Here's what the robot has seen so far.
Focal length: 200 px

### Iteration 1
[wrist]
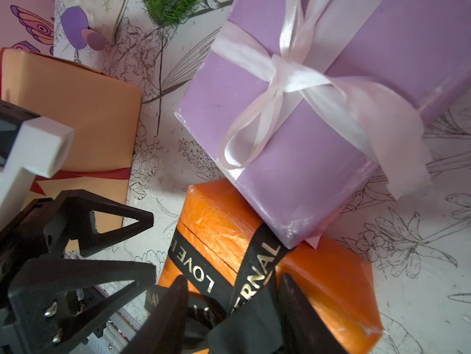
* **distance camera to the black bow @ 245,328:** 4 inches

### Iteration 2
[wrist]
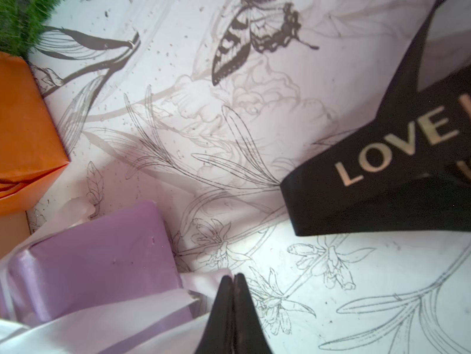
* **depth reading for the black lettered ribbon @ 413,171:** 3 inches
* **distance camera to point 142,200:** 7 inches
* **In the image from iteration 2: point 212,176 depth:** 6 inches
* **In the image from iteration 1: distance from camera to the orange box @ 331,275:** 5 inches
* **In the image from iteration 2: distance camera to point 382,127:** 3 inches
